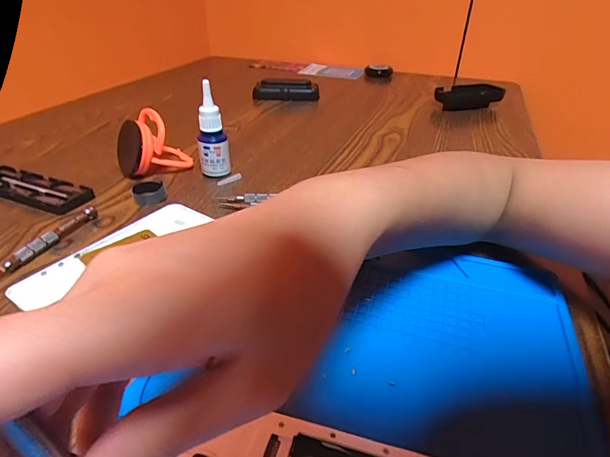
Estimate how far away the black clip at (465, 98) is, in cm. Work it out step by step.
Opposite edges: (434, 98), (505, 93)
True size across the view: about 11.3 cm
Apparent size = sqrt((505 - 434)^2 + (98 - 93)^2) = 71 px
Focal length: about 400 px
Depth = focal length * true size / apparent size = 400 * 11.3 / 71 = 63.7 cm
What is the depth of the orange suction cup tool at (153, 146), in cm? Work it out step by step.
Opposite edges: (117, 159), (194, 159)
True size across the view: about 8.1 cm
Apparent size = 194 - 117 = 77 px
Depth = focal length * true size / apparent size = 400 * 8.1 / 77 = 42.1 cm
